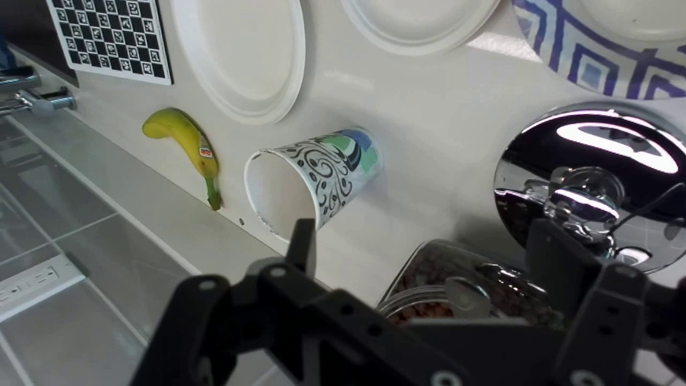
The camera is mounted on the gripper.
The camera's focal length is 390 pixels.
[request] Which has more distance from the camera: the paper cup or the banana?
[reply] The banana
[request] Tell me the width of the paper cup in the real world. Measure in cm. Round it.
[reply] ~7 cm
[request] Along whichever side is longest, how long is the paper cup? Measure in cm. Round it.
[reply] ~13 cm
